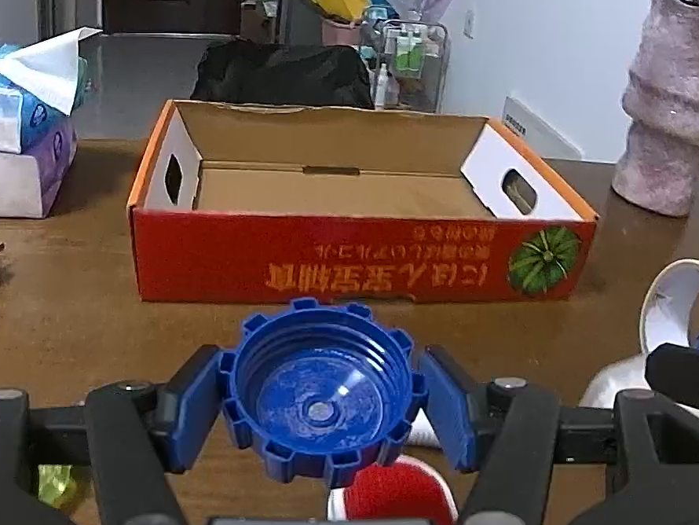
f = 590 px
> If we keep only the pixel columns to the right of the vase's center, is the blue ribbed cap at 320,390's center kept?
no
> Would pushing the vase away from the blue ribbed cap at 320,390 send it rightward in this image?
yes
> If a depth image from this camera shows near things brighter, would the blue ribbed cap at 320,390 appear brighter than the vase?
yes
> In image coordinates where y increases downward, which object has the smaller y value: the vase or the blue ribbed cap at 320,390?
the vase
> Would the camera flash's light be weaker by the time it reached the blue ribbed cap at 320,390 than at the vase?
no
